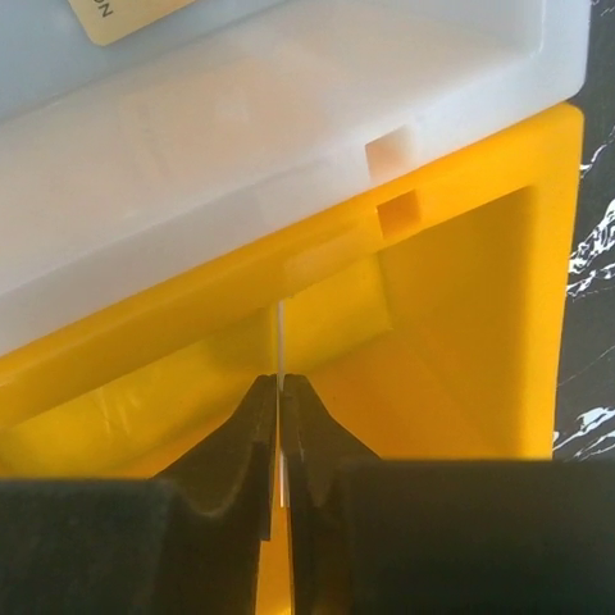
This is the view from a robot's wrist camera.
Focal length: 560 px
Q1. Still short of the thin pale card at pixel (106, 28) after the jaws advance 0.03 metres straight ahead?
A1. Yes.

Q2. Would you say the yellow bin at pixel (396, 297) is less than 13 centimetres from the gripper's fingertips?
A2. Yes.

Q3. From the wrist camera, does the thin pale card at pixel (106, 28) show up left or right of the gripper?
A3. Pretty sure it's left.

